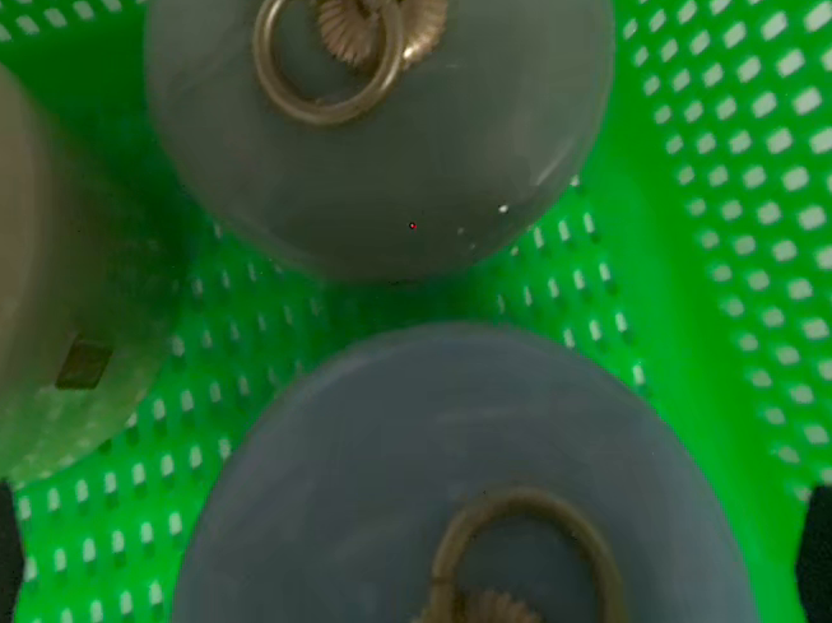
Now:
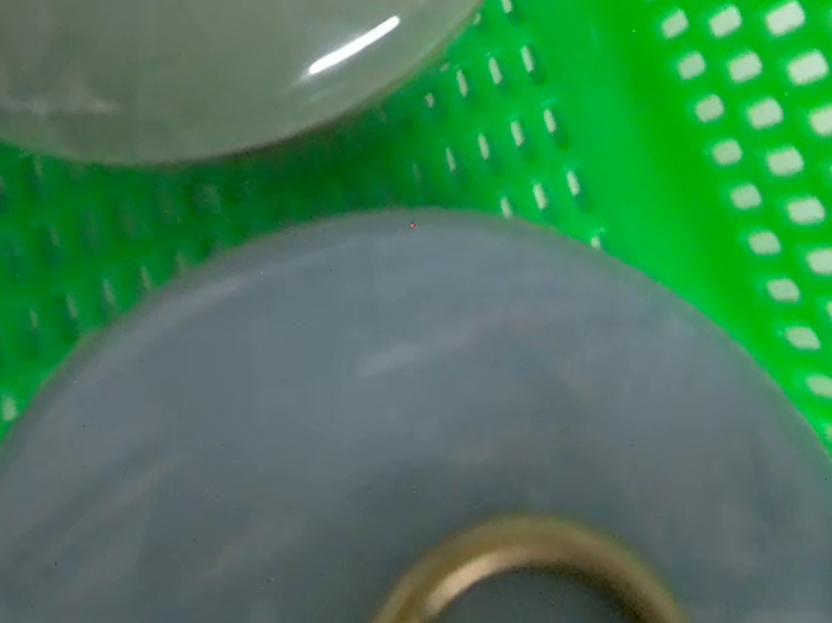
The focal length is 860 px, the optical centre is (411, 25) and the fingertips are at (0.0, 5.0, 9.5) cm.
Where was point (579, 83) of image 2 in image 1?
[625, 243]
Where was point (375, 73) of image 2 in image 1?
[491, 232]
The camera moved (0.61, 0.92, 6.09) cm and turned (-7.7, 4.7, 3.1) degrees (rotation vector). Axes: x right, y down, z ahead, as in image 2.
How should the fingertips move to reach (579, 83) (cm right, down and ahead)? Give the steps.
Same point in image 1: (625, 243)
Lens distortion: small, but non-square pixels can throw off triangulation
Depth ≈ 16.0 cm
Right of the camera = (x - centre x) × depth / focal length = (579 - 411) × 16.0 / 860 = 3.1 cm
Down from the camera = (y - centre y) × depth / focal length = (83 - 25) × 16.0 / 860 = 1.1 cm
Offset = (right, down, depth) - fingertips = (3.1, 1.1, 16.0) - (0.0, 5.0, 9.5) = (3.1, -3.9, 6.5) cm
Would closing now pinch that exact spot? no
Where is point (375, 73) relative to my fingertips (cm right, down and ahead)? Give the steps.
Same point in image 1: (491, 232)
Lens distortion: small
Without the rotation = (491, 232) rotated by (7.7, -4.7, -3.1) degrees = (427, 110)
Disparity in x = 427 - 375 = 52 px
Pixels from centre = 427 - 411 = 16 px
Depth = (focal length × move right - pixels from centre × move ahead) / disparity = (860 × 0.61 - 16 × 6.09) / 52 = (524.6 - 97.44) / 52 = 427.16 / 52 = 8.2 cm
Right of the camera = (x - centre x) × depth / focal length = (375 - 411) × 8.2 / 860 = -0.3 cm
Down from the camera = (y - centre y) × depth / focal length = (73 - 25) × 8.2 / 860 = 0.5 cm
Offset = (right, down, depth) - fingertips = (-0.3, 0.5, 8.2) - (0.0, 5.0, 9.5) = (-0.3, -4.5, -1.3) cm
Would closing now pinch that exact spot? no
